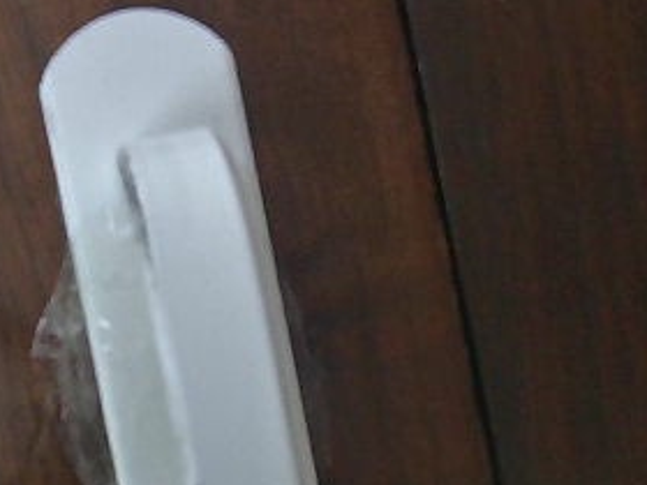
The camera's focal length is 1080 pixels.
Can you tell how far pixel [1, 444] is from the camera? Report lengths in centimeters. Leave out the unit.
16.0
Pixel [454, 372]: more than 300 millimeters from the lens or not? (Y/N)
N
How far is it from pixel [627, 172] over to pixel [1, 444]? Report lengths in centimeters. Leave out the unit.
10.8
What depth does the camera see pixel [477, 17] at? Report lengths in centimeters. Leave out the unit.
17.9
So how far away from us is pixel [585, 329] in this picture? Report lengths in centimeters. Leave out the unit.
17.9
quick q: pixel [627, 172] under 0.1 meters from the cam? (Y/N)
N
